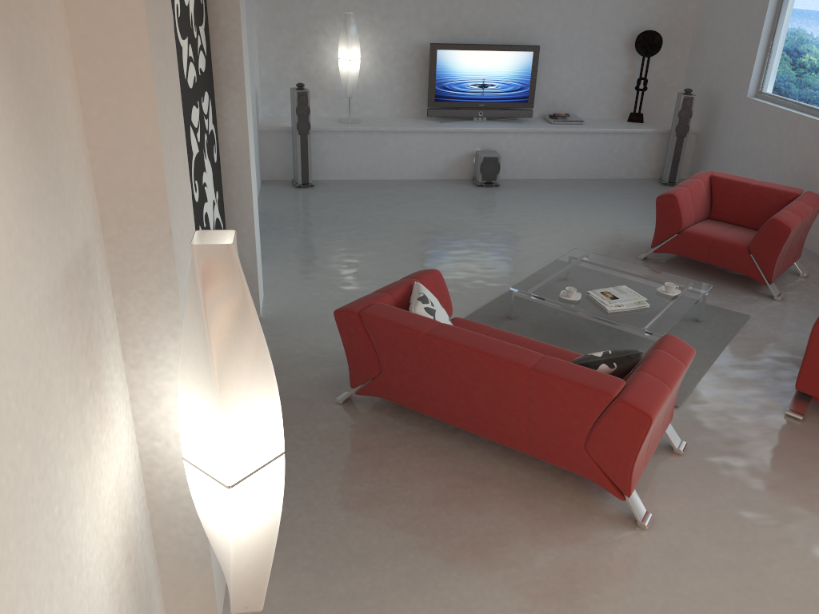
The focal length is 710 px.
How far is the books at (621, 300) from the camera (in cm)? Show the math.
Edges: (587, 292), (649, 306)
Physical size ≈ 46.4 cm
Size in pixels = sqrt((649 - 587)^2 + (306 - 292)^2) = 64 px
Distance from the camera = focal length * physical size / size in pixels = 710 * 46.4 / 64 = 514.8 cm
